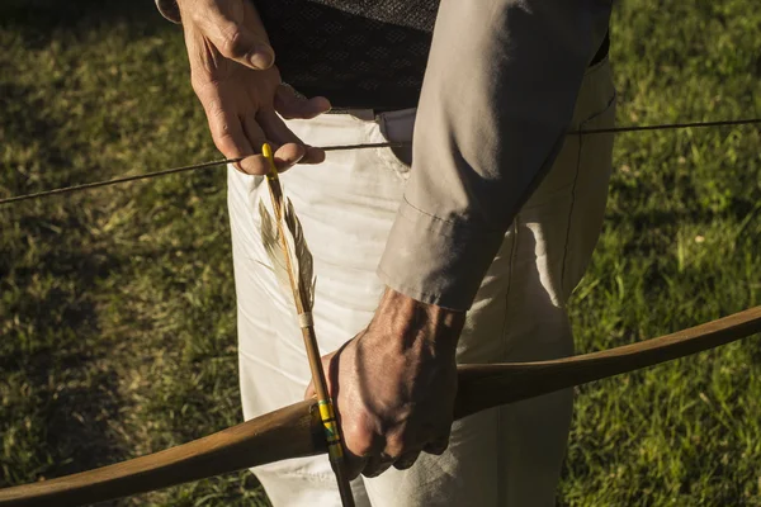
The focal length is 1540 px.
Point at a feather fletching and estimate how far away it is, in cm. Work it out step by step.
Location: (293, 252)
Edge pixels: (261, 202), (310, 311)
Span in pixels = √((310 - 261)² + (311 - 202)²) = 120 px
Real span ≈ 10.8 cm
Distance from the camera = focal length × real span / span in pixels = 1540 × 10.8 / 120 = 138.6 cm
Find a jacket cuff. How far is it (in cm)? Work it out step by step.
Location: (436, 257)
Edge pixels: (384, 250), (488, 266)
Span in pixels = √((488 - 384)² + (266 - 250)²) = 105 px
Real span ≈ 8.8 cm
Distance from the camera = focal length × real span / span in pixels = 1540 × 8.8 / 105 = 129.1 cm
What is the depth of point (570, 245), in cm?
153.4
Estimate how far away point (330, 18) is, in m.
1.421
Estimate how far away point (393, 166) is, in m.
1.445
